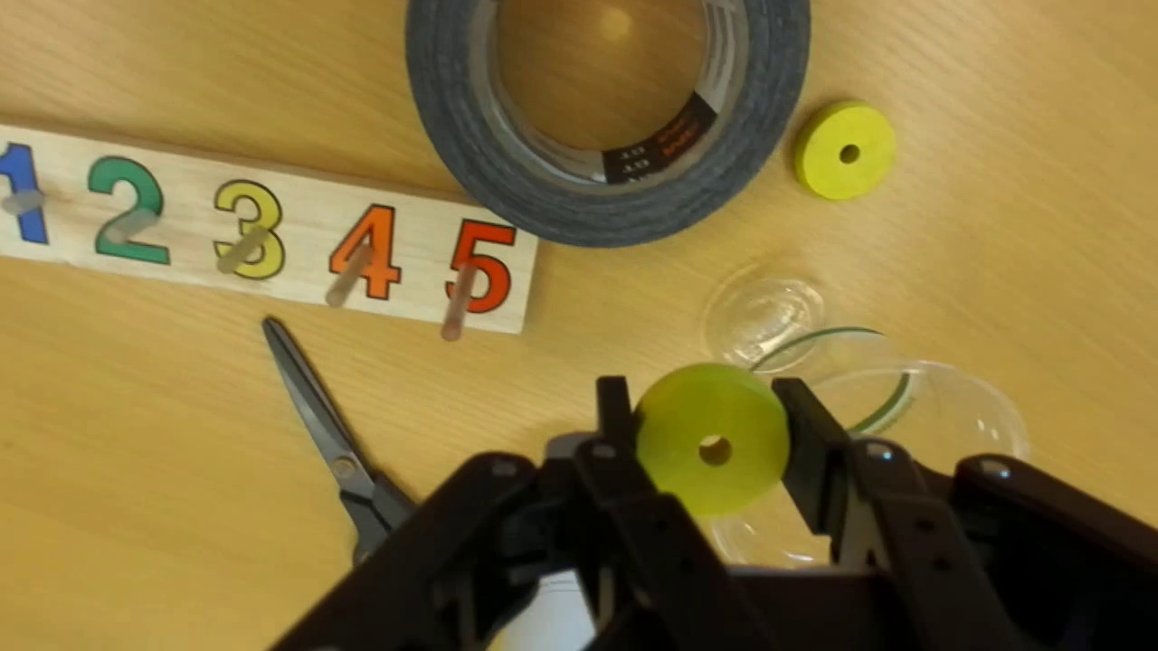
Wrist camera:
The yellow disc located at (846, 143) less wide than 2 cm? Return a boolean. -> False
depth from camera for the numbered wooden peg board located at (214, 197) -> Somewhere near 25.5 cm.
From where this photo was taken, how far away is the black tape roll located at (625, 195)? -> Maybe 21.6 cm.
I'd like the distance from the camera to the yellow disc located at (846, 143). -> 24.7 cm from the camera.
